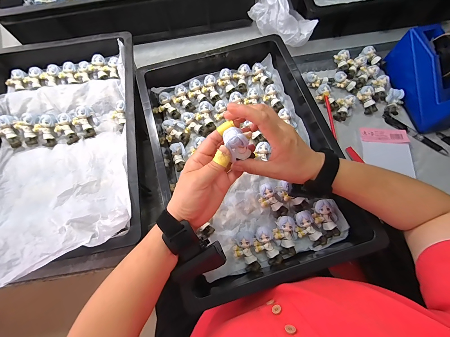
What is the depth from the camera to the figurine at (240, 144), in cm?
28.9
